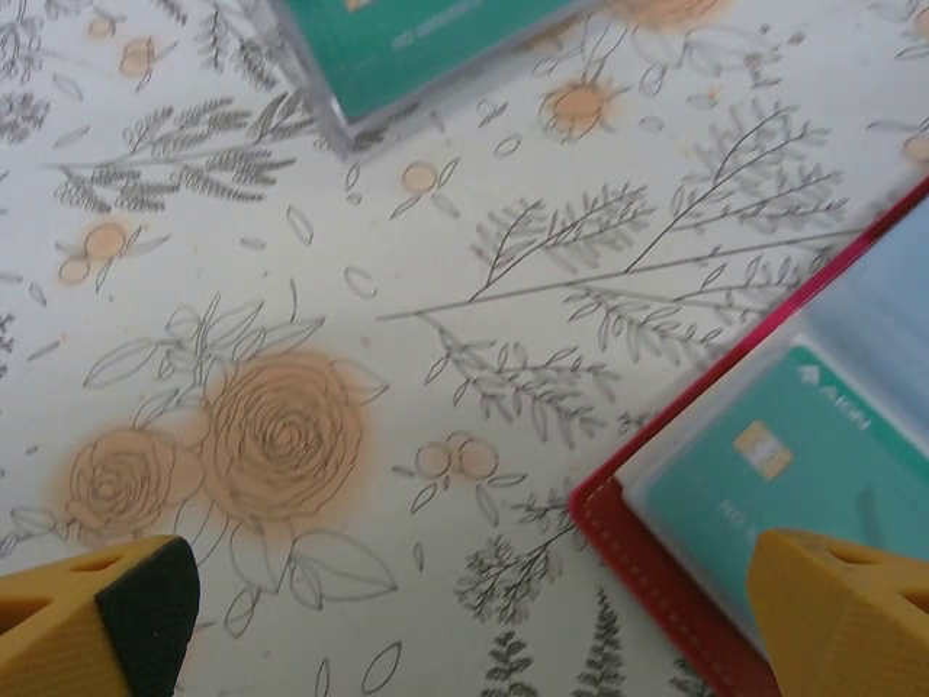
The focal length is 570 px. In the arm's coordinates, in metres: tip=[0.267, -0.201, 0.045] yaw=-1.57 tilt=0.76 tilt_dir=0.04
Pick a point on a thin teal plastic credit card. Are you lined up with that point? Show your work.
Thin teal plastic credit card: pixel (379, 51)
Where the gripper would land, going straight down: (478, 554)
Offset right in the image ≈ -0.021 m
Offset up in the image ≈ 0.121 m
Image right, in the arm's axes = (cos(yaw), sin(yaw)) = (cos(-1.57), sin(-1.57)) = (0.001, -1.000)
Image up, in the arm's axes = (-sin(yaw), cos(yaw)) = (1.000, 0.001)
Move = offset right * image right + offset up * image up = -0.021 * (0.001, -1.000) + 0.121 * (1.000, 0.001) = (0.121, 0.021) m
New position = tip + move = (0.267, -0.201) + (0.121, 0.021) = (0.388, -0.180) m
Distance to move = sqrt(0.121^2 + 0.021^2) = 0.123 m
Lined up (within 0.02 m)? 0.123 >= 0.02, so no
